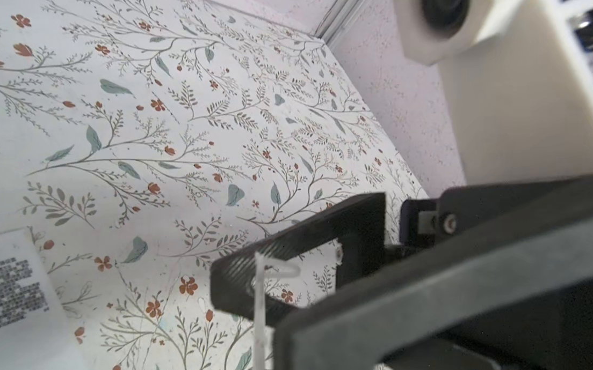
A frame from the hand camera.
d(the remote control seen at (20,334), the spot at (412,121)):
74.1 centimeters
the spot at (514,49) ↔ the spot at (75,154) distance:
31.0 centimeters
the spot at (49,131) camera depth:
29.2 centimeters
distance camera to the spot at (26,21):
34.8 centimeters
